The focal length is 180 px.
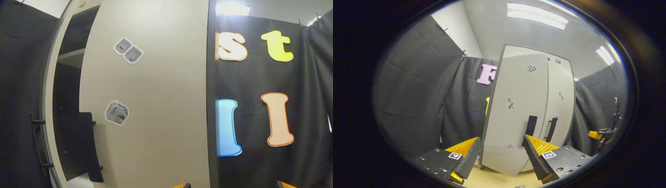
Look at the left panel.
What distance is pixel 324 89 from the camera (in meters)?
0.704

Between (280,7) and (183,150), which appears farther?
(280,7)

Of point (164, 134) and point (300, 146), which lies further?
point (300, 146)

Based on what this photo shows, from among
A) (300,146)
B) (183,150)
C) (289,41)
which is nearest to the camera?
(183,150)

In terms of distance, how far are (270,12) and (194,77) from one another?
49.01 inches

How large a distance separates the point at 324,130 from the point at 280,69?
0.485 metres

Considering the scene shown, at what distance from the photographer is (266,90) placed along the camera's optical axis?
80.8 cm

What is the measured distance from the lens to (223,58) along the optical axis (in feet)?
2.936

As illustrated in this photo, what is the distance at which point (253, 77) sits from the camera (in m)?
0.842

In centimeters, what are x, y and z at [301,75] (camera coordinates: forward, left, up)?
(81.6, -78.8, 15.2)

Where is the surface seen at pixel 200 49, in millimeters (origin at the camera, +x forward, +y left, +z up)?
(325, -60, 97)

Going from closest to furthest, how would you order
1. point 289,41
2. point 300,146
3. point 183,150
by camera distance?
1. point 183,150
2. point 300,146
3. point 289,41

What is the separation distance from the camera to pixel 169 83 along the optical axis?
329 millimetres

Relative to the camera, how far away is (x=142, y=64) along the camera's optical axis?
1.112 feet

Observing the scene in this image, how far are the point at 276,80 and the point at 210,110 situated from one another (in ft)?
2.418

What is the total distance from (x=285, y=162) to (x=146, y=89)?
0.839 metres

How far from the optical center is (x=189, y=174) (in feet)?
1.014

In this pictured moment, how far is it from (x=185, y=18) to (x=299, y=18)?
1275mm

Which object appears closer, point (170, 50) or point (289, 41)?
point (170, 50)

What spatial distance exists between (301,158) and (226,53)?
31.05 inches

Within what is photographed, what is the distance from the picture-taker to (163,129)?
1.061 feet

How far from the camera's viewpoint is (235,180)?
0.715 meters

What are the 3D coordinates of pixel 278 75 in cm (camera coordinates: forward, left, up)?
(83.4, -61.1, 13.8)
